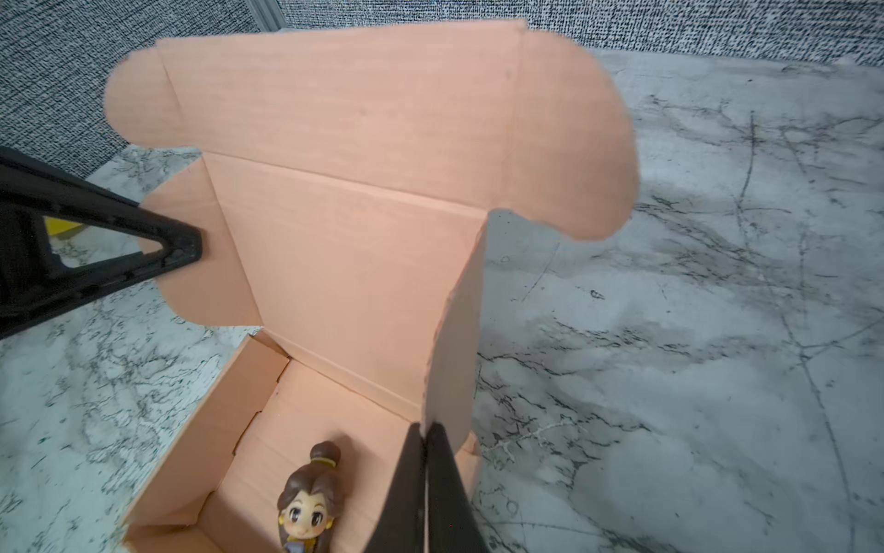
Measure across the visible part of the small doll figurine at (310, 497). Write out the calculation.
Physical size ≈ 2.9 cm
Edges: (279, 497), (342, 497)
Size in the image = 342 − 279 = 63 px
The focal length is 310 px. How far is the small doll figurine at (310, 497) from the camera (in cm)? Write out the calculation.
Distance = focal length × physical size ÷ size in the image = 310 × 2.9 ÷ 63 = 14.3 cm
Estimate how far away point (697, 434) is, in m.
0.160
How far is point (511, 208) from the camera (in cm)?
8.5
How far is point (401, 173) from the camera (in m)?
0.096
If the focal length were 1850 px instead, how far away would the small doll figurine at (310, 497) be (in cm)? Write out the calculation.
Distance = focal length × physical size ÷ size in the image = 1850 × 2.9 ÷ 63 = 85.2 cm
